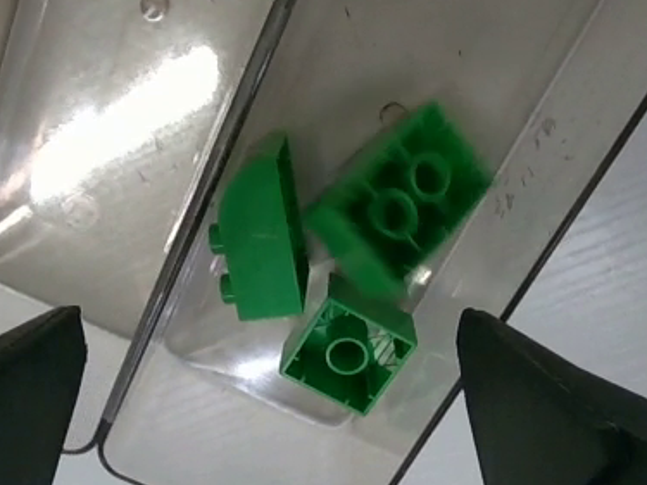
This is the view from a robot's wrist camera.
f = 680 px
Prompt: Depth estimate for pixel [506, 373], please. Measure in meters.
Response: 0.117 meters

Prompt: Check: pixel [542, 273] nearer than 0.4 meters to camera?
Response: yes

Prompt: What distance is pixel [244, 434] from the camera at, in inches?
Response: 10.0 inches

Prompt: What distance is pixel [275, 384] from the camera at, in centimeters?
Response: 24.5 centimeters

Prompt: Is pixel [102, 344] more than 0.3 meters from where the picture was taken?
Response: no

